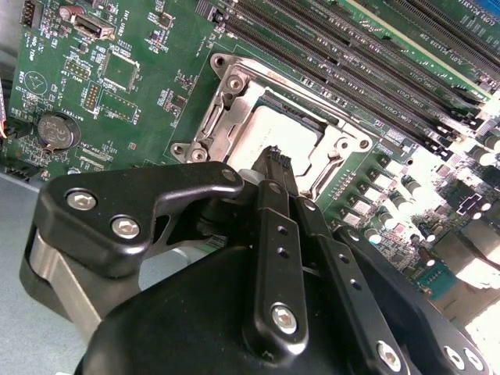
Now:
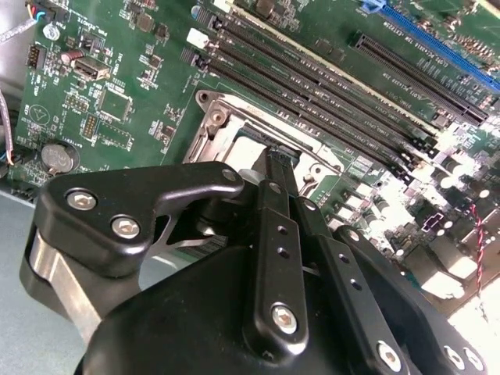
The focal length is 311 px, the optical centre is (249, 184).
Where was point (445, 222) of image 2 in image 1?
[483, 204]
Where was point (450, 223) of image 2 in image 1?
[488, 205]
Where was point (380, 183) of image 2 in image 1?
[411, 161]
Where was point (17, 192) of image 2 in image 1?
[11, 171]
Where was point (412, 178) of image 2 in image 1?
[450, 153]
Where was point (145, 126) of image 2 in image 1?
[154, 96]
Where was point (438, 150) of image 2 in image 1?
[482, 120]
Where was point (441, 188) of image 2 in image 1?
[479, 166]
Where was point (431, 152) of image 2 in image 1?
[473, 123]
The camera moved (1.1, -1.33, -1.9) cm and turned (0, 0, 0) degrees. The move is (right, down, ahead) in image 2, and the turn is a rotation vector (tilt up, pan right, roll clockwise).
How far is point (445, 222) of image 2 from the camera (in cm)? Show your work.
Match in image 1: (483, 204)
Lens distortion: small
Without the rotation = (483, 204) rotated by (0, 0, 0) degrees = (483, 204)
Shift in x = 483 - 445 = 38 px
Pixels from centre = 483 - 249 = 234 px
Depth = (focal length · move right - pixels from centre · move ahead) / shift = (311 · 1.1 - 234 · (-1.9)) / 38 = (342.1 - (-444.6)) / 38 = 786.7 / 38 = 20.7 cm
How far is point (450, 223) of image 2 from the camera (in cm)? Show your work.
Match in image 1: (488, 205)
Lens distortion: small
Without the rotation = (488, 205) rotated by (0, 0, 0) degrees = (488, 205)
Shift in x = 488 - 450 = 38 px
Pixels from centre = 488 - 249 = 239 px
Depth = (focal length · move right - pixels from centre · move ahead) / shift = (311 · 1.1 - 239 · (-1.9)) / 38 = (342.1 - (-454.1)) / 38 = 796.2 / 38 = 21.0 cm
